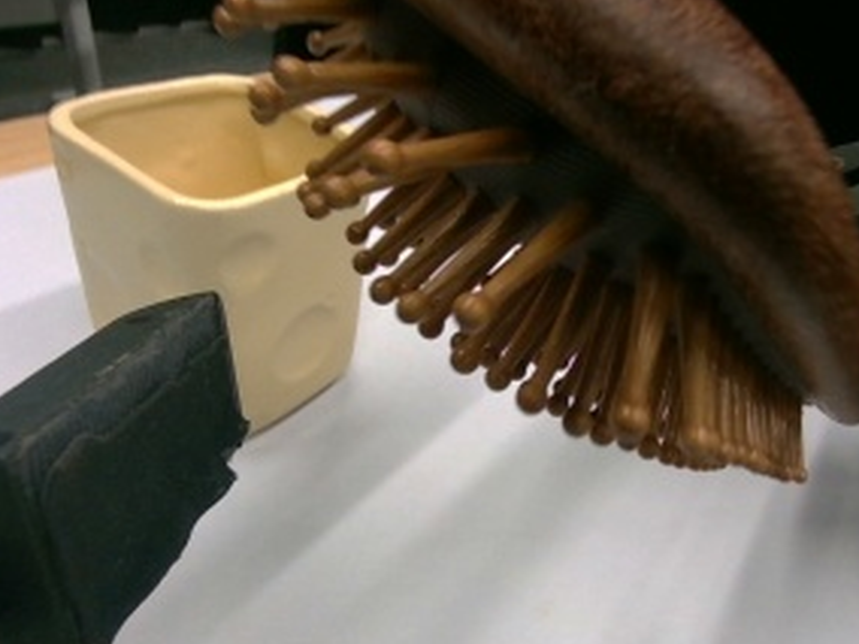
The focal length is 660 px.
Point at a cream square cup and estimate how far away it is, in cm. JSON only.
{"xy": [264, 255], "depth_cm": 20.7}
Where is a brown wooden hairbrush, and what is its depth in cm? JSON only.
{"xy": [697, 303], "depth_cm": 9.5}
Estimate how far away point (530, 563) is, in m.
0.249
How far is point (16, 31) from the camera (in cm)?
143.1
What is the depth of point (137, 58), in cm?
191.1
